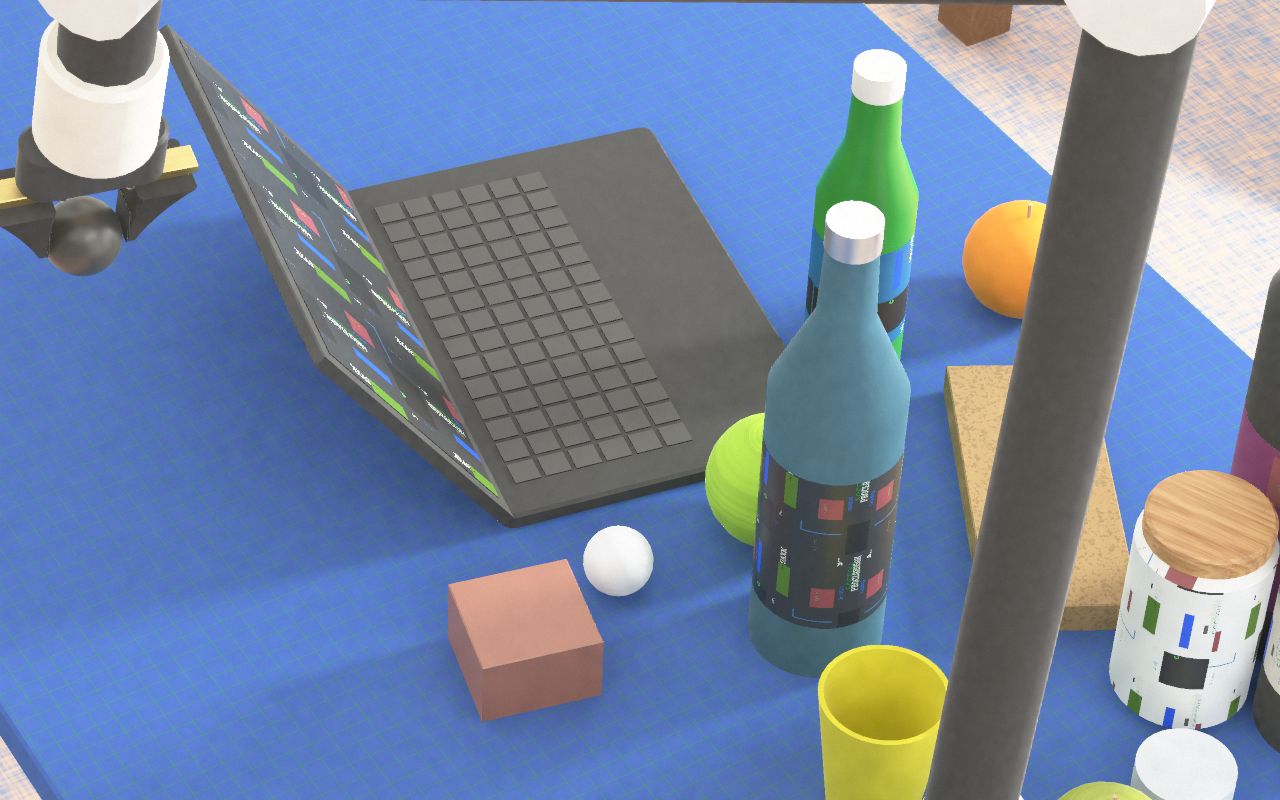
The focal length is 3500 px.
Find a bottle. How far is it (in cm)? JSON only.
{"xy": [830, 464], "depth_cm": 183.5}
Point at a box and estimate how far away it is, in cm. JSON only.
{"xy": [525, 640], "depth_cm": 190.0}
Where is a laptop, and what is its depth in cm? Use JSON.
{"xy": [508, 306], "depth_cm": 214.6}
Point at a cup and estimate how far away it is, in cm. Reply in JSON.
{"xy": [879, 723], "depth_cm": 187.3}
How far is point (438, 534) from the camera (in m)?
2.019
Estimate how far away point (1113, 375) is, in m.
1.486
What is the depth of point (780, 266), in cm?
220.2
